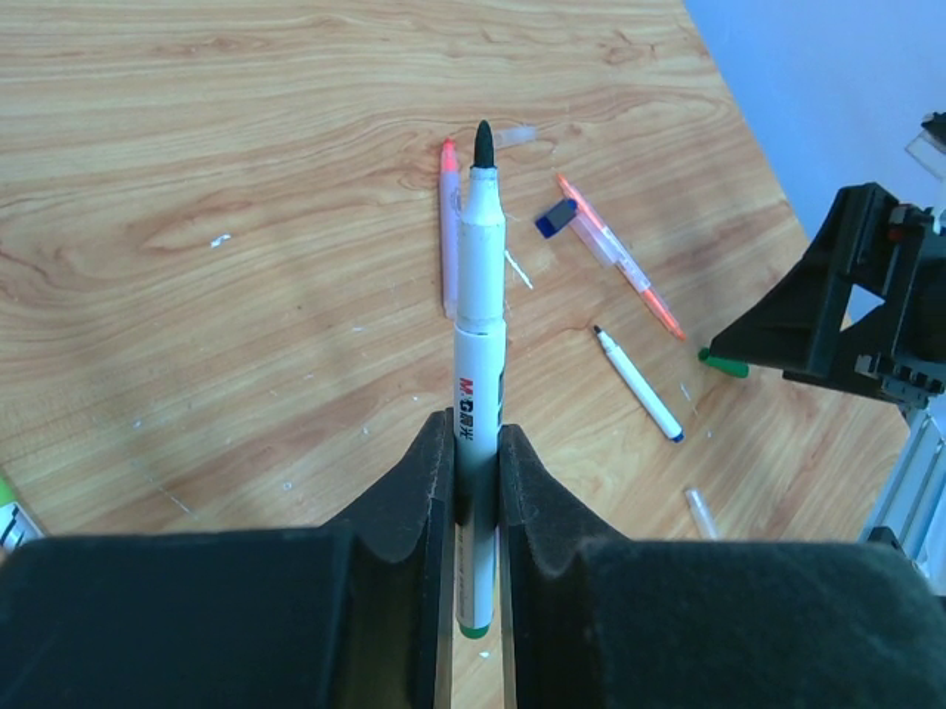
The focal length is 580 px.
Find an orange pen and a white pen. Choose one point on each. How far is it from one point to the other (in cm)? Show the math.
Orange pen: pixel (589, 225), depth ≈ 35.8 cm
White pen: pixel (625, 368), depth ≈ 34.0 cm
Offset in the image plane ≈ 9.0 cm
Depth offset = 35.8 − 34.0 = 1.8 cm
Straight-line distance = √(offset in the image plane² + depth offset²) = √(9.0² + 1.8²) = 9.2 cm
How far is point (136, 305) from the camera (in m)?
0.21
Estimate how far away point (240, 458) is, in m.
0.21
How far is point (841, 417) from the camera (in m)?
0.49
